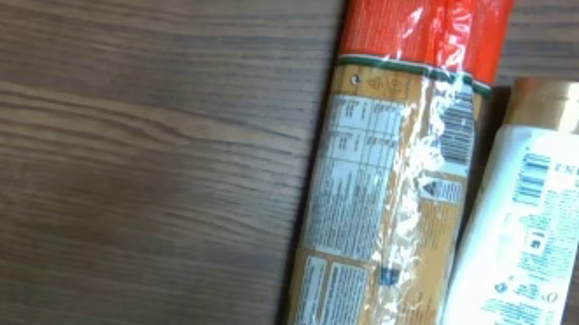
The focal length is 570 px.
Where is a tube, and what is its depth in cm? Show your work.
Pixel: (515, 257)
Edges: (457, 254), (569, 279)
Size in the image = sqrt((569 - 457)^2 + (279 - 254)^2) = 115 px
Actual size: about 5.7 cm
Depth = focal length * actual size / size in the image = 570 * 5.7 / 115 = 28.3 cm
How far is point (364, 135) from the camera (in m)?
0.284
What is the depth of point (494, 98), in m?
0.321
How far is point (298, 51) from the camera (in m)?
0.312
